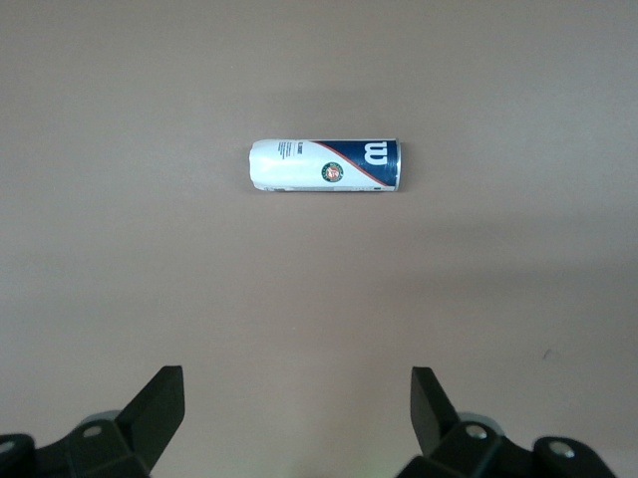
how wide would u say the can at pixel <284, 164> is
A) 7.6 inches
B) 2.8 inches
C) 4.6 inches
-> B
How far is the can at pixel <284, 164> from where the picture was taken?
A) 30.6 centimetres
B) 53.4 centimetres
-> B
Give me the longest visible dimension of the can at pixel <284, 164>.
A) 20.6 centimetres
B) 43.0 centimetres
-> A
